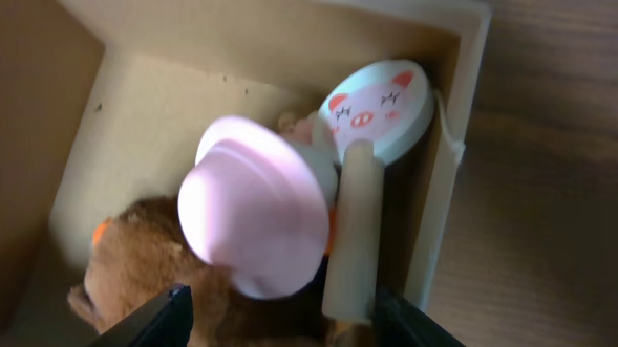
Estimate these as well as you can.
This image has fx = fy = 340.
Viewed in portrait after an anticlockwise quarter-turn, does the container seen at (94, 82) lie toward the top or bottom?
bottom

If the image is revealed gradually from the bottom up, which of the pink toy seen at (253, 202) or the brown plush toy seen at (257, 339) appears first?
the brown plush toy

